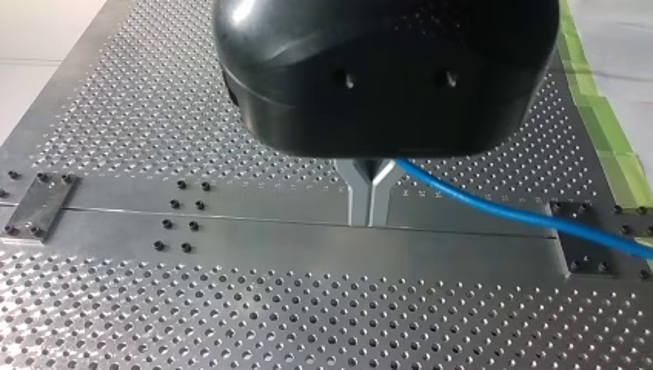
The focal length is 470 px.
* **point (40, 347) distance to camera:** 44.5 centimetres.
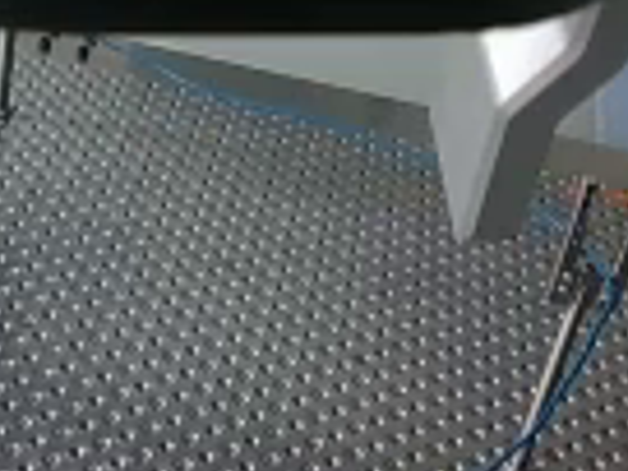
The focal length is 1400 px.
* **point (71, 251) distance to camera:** 80.2 centimetres.
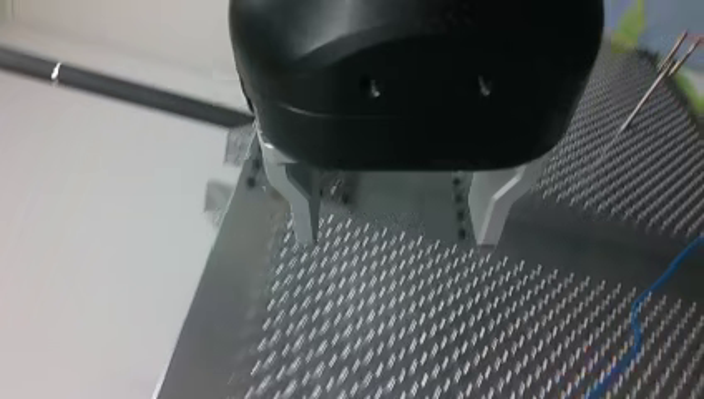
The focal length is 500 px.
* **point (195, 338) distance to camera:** 39.7 centimetres.
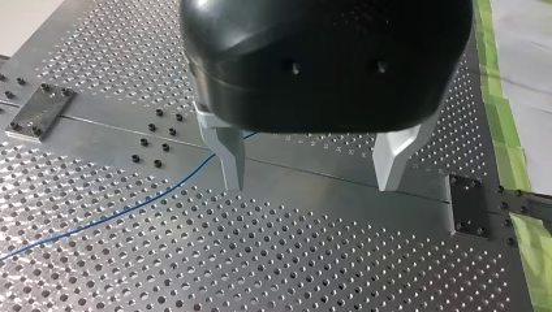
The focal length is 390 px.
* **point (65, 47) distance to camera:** 64.8 centimetres.
